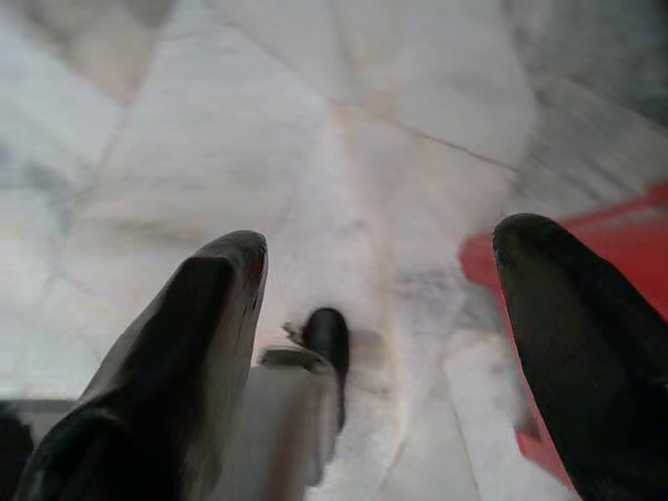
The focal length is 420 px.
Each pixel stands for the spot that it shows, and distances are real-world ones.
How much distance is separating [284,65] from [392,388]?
54.3cm

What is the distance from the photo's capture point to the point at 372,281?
2.154 ft

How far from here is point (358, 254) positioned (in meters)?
0.66

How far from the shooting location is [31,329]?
704mm

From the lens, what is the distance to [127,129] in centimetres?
71.5

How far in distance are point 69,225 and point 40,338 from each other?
19.5cm

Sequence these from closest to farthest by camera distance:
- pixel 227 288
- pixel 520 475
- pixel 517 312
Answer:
pixel 227 288 → pixel 517 312 → pixel 520 475

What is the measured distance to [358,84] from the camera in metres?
0.67

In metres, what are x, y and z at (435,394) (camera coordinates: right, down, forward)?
(0.155, 0.229, 0.638)

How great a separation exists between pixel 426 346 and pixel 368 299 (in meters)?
0.11

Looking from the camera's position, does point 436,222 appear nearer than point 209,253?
No

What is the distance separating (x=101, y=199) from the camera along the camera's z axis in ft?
2.32

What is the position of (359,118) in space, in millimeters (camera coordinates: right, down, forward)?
(41, -199, 669)

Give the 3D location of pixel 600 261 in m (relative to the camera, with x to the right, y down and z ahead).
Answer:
(0.046, 0.003, 0.072)

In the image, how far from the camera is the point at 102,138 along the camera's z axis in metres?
0.72

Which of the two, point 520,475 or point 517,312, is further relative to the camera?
point 520,475

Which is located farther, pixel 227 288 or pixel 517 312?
pixel 517 312

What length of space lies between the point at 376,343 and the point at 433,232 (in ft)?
0.64

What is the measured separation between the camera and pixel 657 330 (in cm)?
6.1

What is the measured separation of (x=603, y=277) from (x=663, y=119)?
2.725ft

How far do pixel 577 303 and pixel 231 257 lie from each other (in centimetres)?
6.0

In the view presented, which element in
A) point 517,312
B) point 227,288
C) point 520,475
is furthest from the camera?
point 520,475

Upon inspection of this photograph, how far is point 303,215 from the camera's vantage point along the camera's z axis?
2.202 feet
